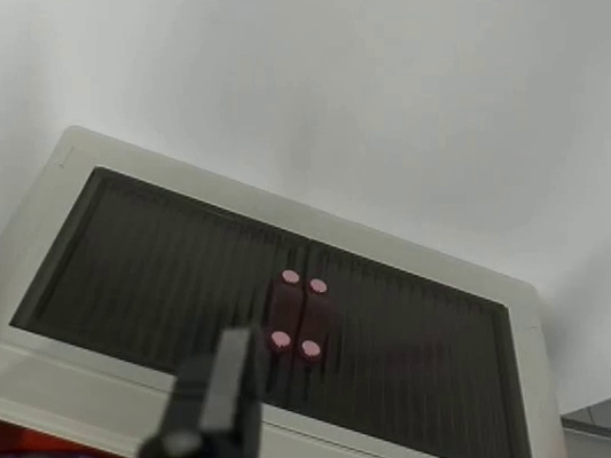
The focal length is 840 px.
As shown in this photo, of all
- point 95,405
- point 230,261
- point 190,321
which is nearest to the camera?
point 95,405

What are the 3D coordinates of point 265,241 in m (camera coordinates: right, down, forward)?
(-0.035, 0.011, 0.740)

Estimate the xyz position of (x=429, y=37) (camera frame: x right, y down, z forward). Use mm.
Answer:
(98, -151, 668)

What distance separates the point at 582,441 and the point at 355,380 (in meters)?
0.40

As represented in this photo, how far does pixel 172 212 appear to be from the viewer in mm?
734

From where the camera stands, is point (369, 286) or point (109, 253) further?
point (369, 286)

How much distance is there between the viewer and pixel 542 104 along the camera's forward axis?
2.258 feet

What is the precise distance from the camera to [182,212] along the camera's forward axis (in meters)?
0.74

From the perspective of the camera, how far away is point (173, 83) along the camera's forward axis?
2.355 ft

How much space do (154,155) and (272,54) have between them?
0.15 meters

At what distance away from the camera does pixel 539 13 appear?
646mm

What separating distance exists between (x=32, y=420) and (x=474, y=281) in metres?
0.42

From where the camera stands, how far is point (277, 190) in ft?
2.52

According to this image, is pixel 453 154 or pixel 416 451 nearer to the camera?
pixel 416 451

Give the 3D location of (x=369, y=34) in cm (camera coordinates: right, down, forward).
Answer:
(5.1, -15.3, 67.3)

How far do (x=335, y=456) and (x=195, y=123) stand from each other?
1.049 feet

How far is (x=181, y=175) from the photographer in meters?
0.76

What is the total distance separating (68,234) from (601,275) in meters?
0.47

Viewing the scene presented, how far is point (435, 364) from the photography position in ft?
2.23

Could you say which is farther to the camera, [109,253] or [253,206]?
[253,206]

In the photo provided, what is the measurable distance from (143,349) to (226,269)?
0.394 feet

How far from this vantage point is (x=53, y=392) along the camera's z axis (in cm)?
54.4

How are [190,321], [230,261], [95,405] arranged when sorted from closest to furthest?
1. [95,405]
2. [190,321]
3. [230,261]
